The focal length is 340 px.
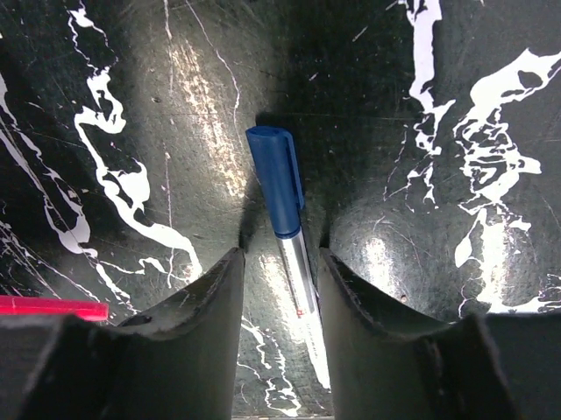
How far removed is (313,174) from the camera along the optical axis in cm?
12.8

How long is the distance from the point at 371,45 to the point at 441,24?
2.0cm

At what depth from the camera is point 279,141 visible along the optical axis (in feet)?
0.365

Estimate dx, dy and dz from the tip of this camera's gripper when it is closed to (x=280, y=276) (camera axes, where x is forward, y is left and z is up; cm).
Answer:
(1.2, 0.0, -1.0)

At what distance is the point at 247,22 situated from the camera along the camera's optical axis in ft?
0.329

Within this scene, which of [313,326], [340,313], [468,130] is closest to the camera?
[340,313]

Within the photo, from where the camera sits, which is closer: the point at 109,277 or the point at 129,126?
the point at 129,126

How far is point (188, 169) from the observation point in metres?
0.132

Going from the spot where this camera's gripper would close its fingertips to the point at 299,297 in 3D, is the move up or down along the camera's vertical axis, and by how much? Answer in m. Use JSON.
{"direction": "down", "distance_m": 0.019}

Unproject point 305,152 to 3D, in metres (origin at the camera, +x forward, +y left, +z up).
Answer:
(0.123, -0.008, 0.022)

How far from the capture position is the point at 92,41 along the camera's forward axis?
108mm

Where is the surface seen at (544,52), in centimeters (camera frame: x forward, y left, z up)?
(9.7, -7.5, 4.6)

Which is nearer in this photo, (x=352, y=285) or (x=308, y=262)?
(x=352, y=285)

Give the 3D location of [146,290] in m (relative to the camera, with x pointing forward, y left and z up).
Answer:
(0.177, 0.071, -0.040)

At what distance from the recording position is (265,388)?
224mm

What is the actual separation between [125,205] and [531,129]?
154mm

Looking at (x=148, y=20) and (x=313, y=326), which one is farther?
(x=313, y=326)

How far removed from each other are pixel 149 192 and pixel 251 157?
0.153ft

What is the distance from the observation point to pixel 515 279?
14.8 cm

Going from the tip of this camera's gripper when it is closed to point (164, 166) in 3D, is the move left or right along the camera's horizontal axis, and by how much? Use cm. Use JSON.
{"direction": "left", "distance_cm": 4.5}

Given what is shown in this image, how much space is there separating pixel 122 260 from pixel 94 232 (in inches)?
0.74

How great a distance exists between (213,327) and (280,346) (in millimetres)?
120

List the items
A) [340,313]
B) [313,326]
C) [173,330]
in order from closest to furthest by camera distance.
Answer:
[173,330]
[340,313]
[313,326]

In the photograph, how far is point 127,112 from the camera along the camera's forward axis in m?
0.121

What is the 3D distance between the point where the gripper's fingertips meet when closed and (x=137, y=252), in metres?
0.069

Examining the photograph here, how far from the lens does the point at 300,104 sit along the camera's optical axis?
113 mm
